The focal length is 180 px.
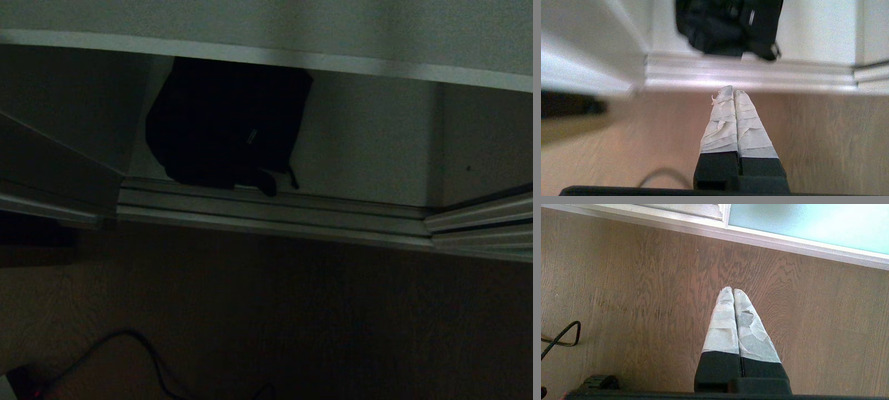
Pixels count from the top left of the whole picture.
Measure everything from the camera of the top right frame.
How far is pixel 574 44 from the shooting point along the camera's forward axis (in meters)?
0.19

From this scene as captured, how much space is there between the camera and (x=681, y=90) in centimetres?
59.8

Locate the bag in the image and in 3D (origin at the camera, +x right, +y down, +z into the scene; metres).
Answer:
[728, 27], at (0.038, -0.214, 0.520)

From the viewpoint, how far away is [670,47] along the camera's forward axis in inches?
21.83

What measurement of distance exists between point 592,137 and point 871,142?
3.623ft

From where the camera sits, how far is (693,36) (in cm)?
48.8

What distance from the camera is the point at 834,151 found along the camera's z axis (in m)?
0.73

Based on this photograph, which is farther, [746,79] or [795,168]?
[795,168]

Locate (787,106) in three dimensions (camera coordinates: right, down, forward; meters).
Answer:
(0.290, 0.027, 0.708)

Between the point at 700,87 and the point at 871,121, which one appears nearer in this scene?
the point at 700,87

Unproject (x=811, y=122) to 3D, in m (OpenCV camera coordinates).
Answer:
(0.395, 0.092, 0.723)

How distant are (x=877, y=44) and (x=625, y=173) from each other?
39.15 inches

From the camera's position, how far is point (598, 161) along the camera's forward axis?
1.852 ft

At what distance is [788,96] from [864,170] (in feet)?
1.57

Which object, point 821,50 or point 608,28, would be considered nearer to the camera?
point 608,28

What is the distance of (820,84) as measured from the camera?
657mm

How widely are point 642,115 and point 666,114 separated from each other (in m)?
0.08

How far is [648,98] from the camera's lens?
601 mm
